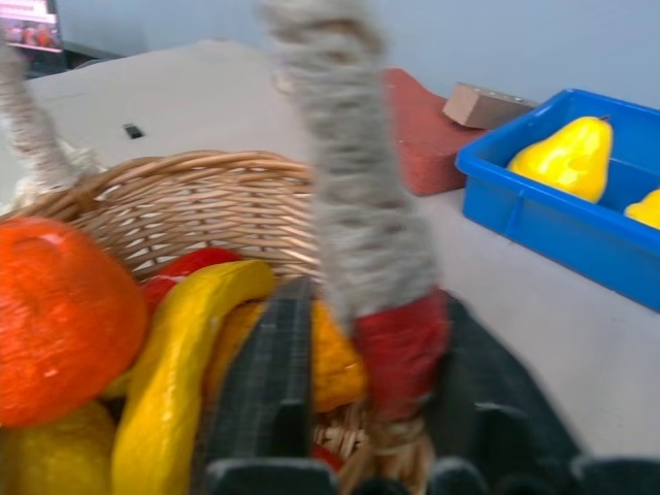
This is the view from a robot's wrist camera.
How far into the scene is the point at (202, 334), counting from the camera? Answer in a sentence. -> From where the picture was taken, the point at (202, 334) is about 156 mm away.
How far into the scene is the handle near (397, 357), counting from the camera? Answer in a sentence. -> From where the picture was taken, the handle near (397, 357) is about 67 mm away.
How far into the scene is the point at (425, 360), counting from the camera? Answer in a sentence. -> From where the picture was taken, the point at (425, 360) is about 68 mm away.
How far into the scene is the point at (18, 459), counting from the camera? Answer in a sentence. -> From where the picture was taken, the point at (18, 459) is about 130 mm away.
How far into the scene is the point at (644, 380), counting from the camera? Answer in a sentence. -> From where the picture was taken, the point at (644, 380) is about 238 mm away.
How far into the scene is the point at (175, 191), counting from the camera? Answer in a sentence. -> From where the picture was taken, the point at (175, 191) is about 222 mm away.
